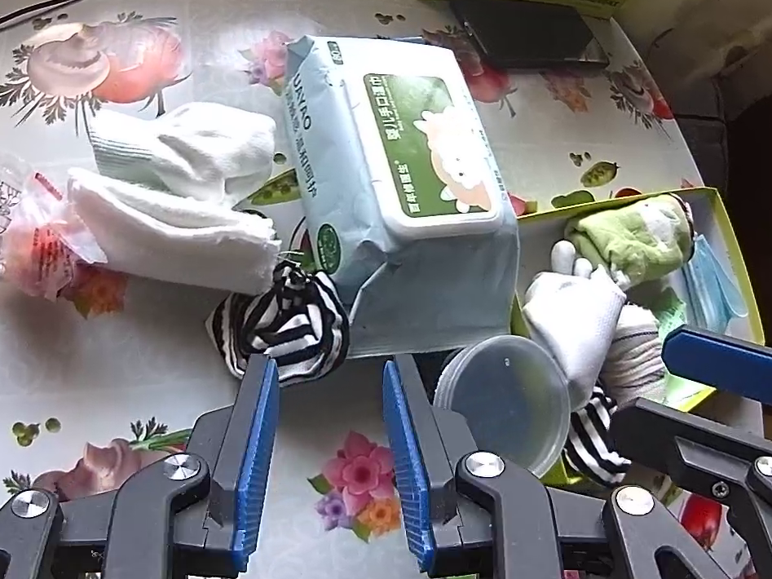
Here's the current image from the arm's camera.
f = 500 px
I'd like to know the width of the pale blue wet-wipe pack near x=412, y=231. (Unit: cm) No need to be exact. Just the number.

10

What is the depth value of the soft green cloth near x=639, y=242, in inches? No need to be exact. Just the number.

11

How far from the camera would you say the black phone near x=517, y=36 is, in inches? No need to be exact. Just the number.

15

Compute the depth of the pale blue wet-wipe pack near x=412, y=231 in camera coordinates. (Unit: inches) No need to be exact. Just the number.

8

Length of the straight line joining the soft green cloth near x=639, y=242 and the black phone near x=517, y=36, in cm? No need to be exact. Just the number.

20

